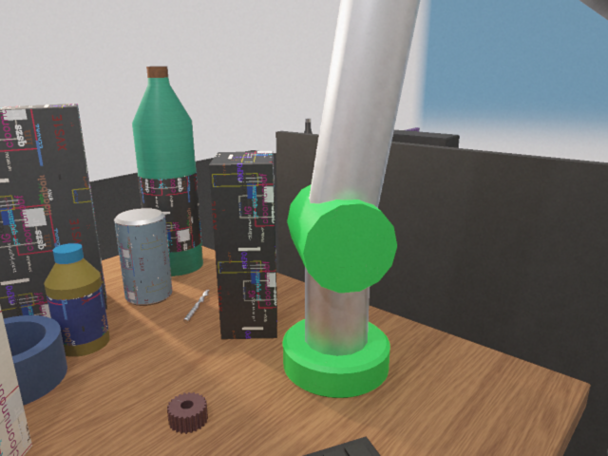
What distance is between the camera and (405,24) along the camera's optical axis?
39.8 cm

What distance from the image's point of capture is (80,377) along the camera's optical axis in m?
0.50

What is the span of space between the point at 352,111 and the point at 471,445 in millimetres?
300

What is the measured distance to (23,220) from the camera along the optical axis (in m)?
0.57

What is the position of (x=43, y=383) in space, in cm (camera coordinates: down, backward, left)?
(15.5, -47.1, 26.0)

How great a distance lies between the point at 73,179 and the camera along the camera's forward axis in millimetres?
581

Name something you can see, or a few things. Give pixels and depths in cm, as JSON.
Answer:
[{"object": "gear", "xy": [187, 412], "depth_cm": 42.9}, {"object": "bottle", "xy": [77, 301], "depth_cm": 52.1}]

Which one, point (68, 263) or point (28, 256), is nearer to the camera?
point (68, 263)

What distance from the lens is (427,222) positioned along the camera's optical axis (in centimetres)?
90.6

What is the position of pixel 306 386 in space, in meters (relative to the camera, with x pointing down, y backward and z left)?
(0.156, -0.479, -0.002)

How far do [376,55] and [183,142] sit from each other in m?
0.38

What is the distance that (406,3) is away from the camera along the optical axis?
391 millimetres

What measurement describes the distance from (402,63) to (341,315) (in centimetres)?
23.5

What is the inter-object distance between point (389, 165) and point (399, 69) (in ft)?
1.71

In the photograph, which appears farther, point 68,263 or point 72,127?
point 72,127

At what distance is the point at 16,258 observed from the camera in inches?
22.91

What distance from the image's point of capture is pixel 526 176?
2.544 feet
